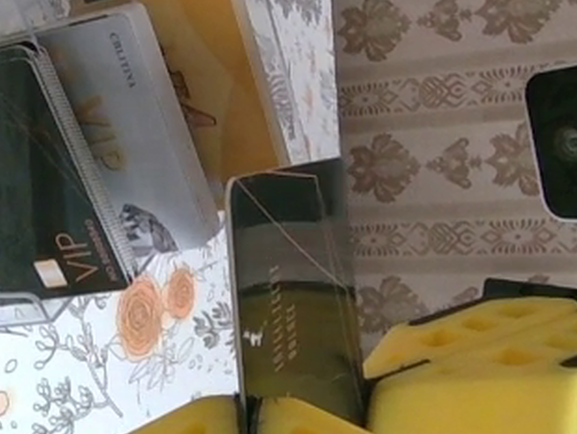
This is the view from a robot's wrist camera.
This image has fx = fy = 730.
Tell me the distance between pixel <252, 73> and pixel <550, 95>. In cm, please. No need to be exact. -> Roughly 9 cm
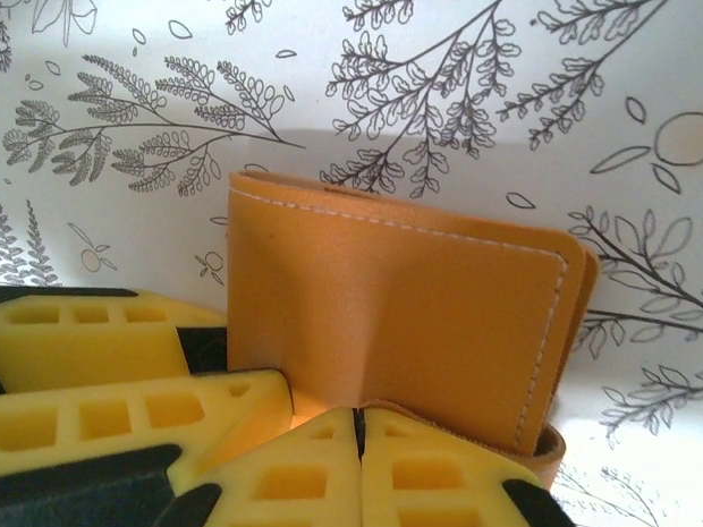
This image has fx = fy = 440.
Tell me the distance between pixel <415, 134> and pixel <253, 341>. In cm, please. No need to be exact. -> Roughly 6 cm
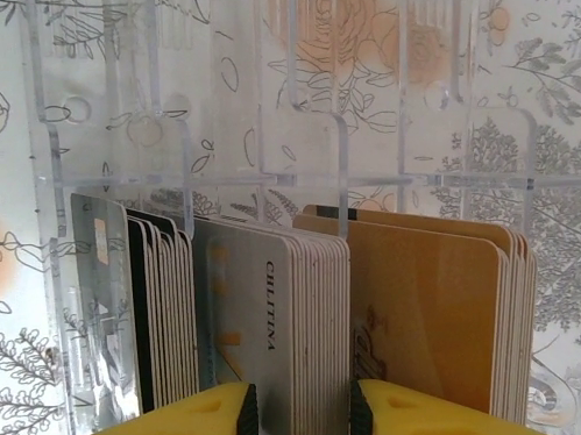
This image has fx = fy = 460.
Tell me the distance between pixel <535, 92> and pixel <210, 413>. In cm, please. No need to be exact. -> Roughly 21 cm
